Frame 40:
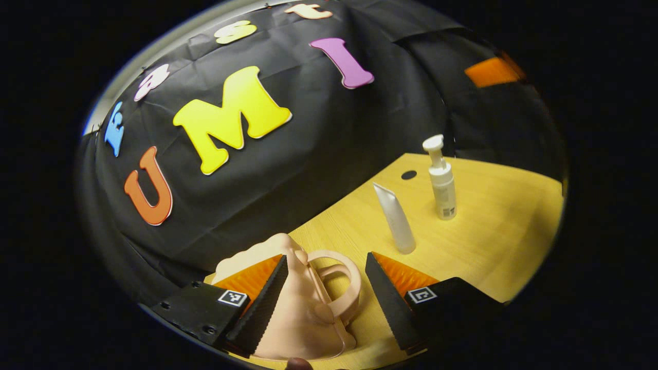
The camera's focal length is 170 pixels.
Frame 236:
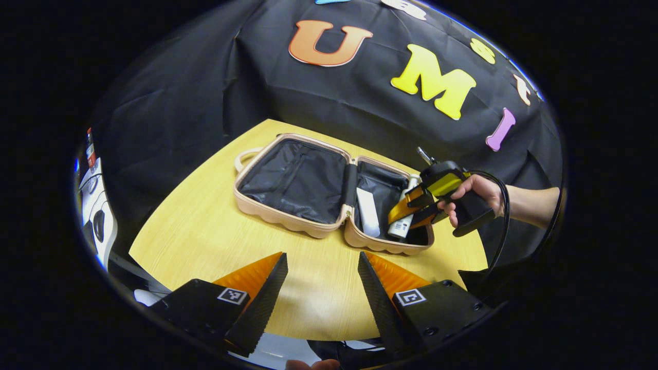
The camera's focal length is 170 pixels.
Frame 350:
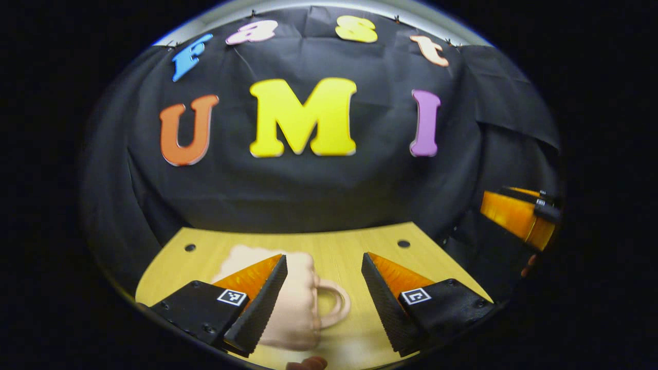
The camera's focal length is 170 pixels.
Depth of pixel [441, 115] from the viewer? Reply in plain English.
Pixel [441, 115] lies at roughly 500 millimeters from the camera.

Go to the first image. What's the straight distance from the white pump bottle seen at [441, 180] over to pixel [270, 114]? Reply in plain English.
The 3D distance between the white pump bottle seen at [441, 180] and pixel [270, 114] comes to 466 millimeters.

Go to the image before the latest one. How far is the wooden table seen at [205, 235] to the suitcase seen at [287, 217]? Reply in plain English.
The distance separating the wooden table seen at [205, 235] and the suitcase seen at [287, 217] is roughly 157 millimeters.

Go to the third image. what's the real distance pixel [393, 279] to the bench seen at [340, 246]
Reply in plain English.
The distance separating pixel [393, 279] and the bench seen at [340, 246] is roughly 464 millimeters.

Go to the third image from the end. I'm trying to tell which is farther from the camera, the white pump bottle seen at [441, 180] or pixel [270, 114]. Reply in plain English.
Seen from the camera, of the white pump bottle seen at [441, 180] and pixel [270, 114] the further one is pixel [270, 114].

